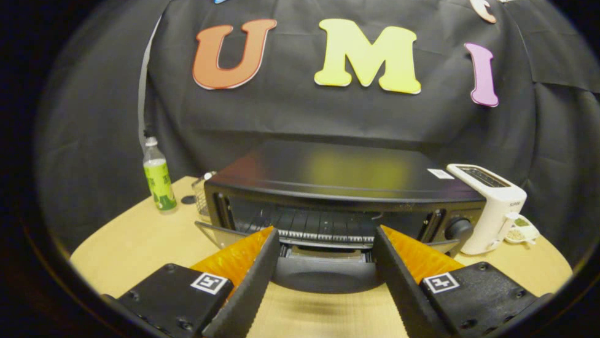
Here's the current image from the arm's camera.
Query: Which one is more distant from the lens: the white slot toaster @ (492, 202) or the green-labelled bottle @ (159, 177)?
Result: My answer is the green-labelled bottle.
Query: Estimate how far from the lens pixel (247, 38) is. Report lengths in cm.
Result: I'd say 52.6 cm.
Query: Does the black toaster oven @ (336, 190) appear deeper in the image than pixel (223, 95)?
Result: no
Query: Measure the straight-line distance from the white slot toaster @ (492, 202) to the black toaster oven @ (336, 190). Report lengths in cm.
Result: Roughly 28.1 cm.
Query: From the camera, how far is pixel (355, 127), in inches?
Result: That's 21.7 in.
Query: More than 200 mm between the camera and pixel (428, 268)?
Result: no
